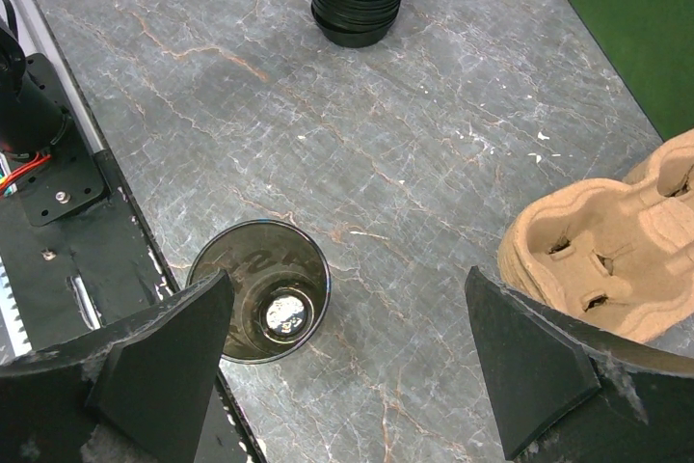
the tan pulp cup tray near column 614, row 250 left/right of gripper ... right
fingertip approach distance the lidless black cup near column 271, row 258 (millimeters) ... 98
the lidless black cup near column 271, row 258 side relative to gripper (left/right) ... left
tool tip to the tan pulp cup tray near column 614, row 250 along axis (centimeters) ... 9.6
